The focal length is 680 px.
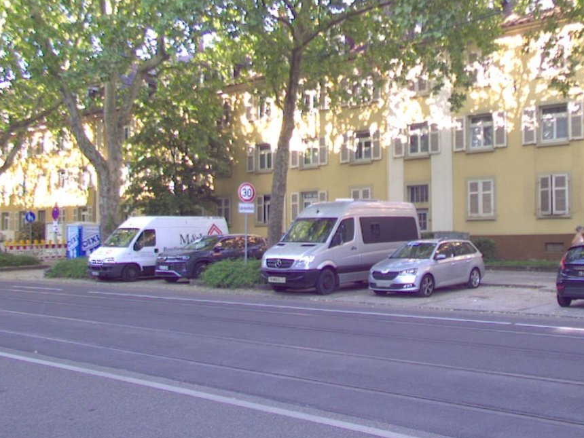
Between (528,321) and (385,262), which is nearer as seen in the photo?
(528,321)

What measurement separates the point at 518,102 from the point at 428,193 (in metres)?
5.73

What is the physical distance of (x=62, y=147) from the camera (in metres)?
54.0

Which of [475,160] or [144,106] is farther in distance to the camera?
[144,106]

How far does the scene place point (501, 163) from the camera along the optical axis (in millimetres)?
29010

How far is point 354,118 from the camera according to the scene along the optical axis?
34.6 m

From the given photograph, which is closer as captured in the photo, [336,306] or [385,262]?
[336,306]

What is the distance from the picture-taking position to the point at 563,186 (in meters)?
27.1

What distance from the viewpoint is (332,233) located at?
18.7 metres

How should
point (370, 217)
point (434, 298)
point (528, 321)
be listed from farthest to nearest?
point (370, 217) → point (434, 298) → point (528, 321)

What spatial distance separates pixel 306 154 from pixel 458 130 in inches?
379

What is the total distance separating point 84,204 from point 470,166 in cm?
3122

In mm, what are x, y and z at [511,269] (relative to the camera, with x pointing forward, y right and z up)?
(24601, 8160, -1812)

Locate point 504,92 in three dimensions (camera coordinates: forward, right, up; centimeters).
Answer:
(2899, 933, 539)

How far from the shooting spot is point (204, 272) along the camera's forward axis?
23239 mm

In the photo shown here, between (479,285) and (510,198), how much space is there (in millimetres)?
10716

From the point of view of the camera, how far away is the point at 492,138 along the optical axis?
2938cm

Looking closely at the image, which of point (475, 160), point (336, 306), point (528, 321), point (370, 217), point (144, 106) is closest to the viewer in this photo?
point (528, 321)

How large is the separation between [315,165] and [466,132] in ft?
30.6

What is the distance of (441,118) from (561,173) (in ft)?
20.7

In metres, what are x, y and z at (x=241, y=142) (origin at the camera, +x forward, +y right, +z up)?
(40.32, -2.90, 4.42)

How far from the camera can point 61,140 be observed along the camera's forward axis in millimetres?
44178

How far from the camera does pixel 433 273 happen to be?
1744 centimetres
